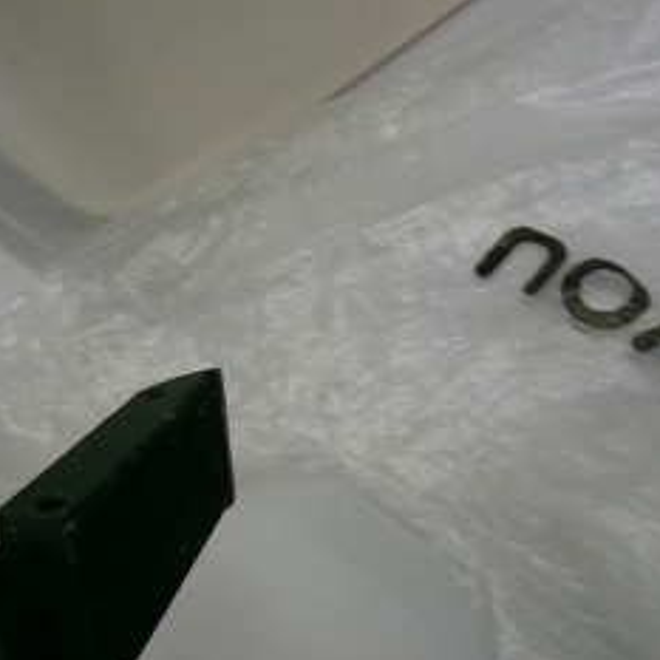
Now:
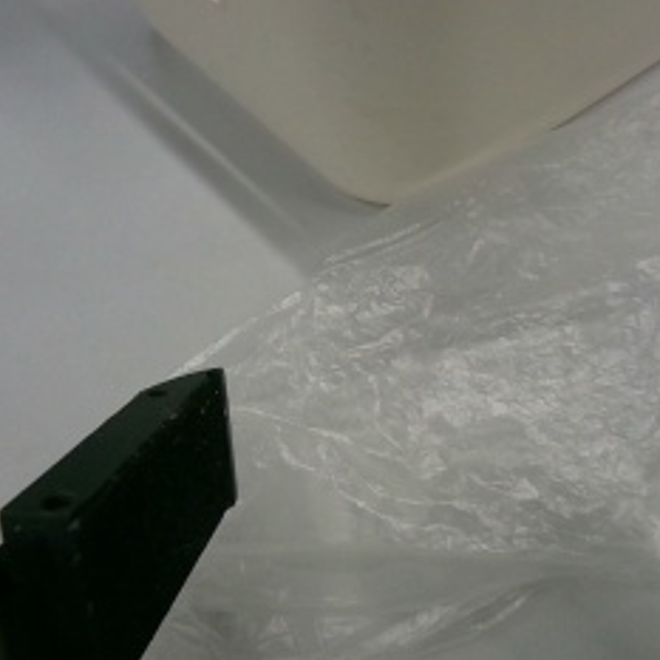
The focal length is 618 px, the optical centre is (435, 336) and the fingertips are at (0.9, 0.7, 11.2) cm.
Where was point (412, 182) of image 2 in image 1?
[133, 194]
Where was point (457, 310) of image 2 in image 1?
[168, 291]
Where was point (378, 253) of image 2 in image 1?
[99, 254]
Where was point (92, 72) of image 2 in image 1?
out of view
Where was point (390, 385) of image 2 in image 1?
[109, 359]
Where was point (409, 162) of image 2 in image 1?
[119, 173]
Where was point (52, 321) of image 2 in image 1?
out of view
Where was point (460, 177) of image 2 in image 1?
[174, 183]
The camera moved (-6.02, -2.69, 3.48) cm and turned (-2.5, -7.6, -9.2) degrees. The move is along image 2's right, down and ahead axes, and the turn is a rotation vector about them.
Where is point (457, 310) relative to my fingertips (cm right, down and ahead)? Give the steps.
Same point in image 1: (168, 291)
Lens distortion: small
With the camera's turn undone = (168, 291) rotated by (2.5, 7.6, 9.2) degrees = (271, 232)
Shift in x = 271 − 457 = -186 px
Pixels from centre = 271 − 435 = -164 px
Depth = (focal length × move right − pixels from centre × move ahead) / shift = (618 × (-6.02) − (-164) × 3.48) / (-186) = (-3720.36 − (-570.72)) / (-186) = -3149.64 / (-186) = 16.9 cm
Right of the camera = (x − centre x) × depth / focal length = (457 − 435) × 16.9 / 618 = 0.6 cm
Down from the camera = (y − centre y) × depth / focal length = (310 − 336) × 16.9 / 618 = -0.7 cm
Offset = (right, down, depth) − fingertips = (0.6, -0.7, 16.9) − (0.9, 0.7, 11.2) = (-0.3, -1.4, 5.7) cm
If I closed now, would that point be between the fingertips? no
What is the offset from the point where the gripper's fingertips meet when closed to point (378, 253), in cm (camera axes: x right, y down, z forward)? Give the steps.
Same point in image 1: (99, 254)
Lens distortion: small
With the camera's turn undone = (99, 254) rotated by (2.5, 7.6, 9.2) degrees = (214, 188)
Shift in x = 214 − 378 = -164 px
Pixels from centre = 214 − 435 = -221 px
Depth = (focal length × move right − pixels from centre × move ahead) / shift = (618 × (-6.02) − (-221) × 3.48) / (-164) = (-3720.36 − (-769.08)) / (-164) = -2951.28 / (-164) = 18.0 cm
Right of the camera = (x − centre x) × depth / focal length = (378 − 435) × 18.0 / 618 = -1.7 cm
Down from the camera = (y − centre y) × depth / focal length = (253 − 336) × 18.0 / 618 = -2.4 cm
Offset = (right, down, depth) − fingertips = (-1.7, -2.4, 18.0) − (0.9, 0.7, 11.2) = (-2.6, -3.1, 6.8) cm
If I closed now, would that point be between the fingertips? no
